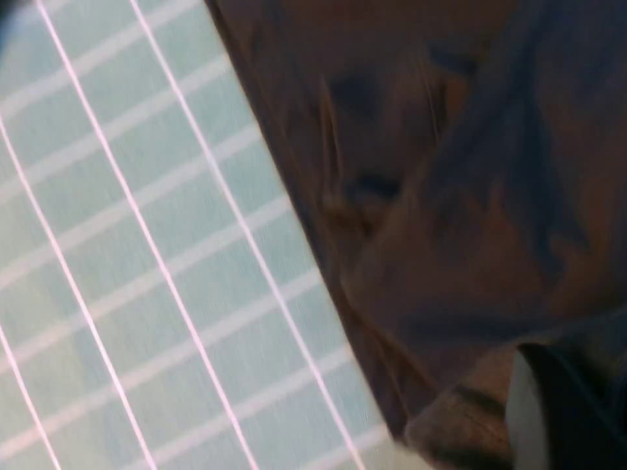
please estimate depth for the spot at (324, 200)
In mm, please. Digits only.
297
Give me the depth of the spot at (196, 354). In mm, please. Digits only.
307
Tell me the distance from the viewpoint to the spot at (551, 52). In mm, please. Digits only.
278
how far apart the spot at (324, 200) and the spot at (551, 52)
In mm, please. Digits only.
129
Camera-to-spot at (479, 198) range? In mm, please. Digits only.
277
How much distance separates the camera from the spot at (142, 301)? In mm, please. Digits only.
315
Need depth of the spot at (260, 111) from the camera. In mm, please. Digits only.
310
